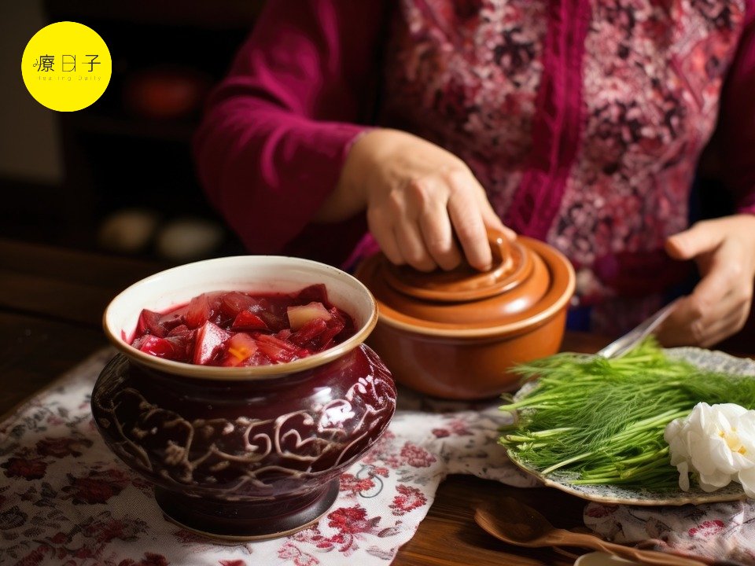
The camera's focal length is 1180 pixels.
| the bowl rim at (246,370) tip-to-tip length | 18.3 centimetres |
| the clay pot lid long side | 17.6 centimetres |
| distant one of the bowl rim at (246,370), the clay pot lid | the clay pot lid |
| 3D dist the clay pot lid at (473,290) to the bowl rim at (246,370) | 30.7 centimetres |
